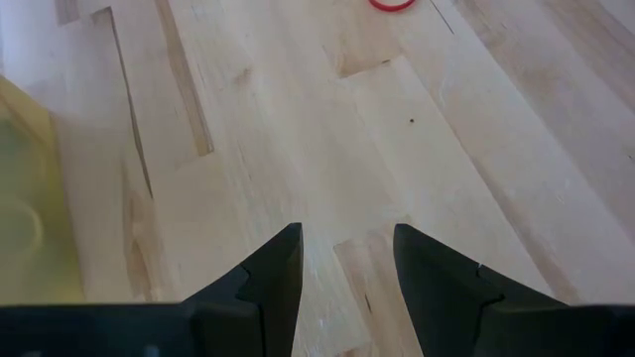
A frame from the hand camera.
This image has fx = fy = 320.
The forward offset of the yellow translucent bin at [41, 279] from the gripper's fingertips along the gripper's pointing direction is 3.1 centimetres.
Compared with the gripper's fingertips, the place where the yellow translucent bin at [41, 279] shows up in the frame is lower.
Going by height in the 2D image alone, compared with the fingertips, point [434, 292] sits lower.
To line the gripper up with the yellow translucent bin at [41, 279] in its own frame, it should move 14.5 centimetres to the left and 4.2 centimetres down.
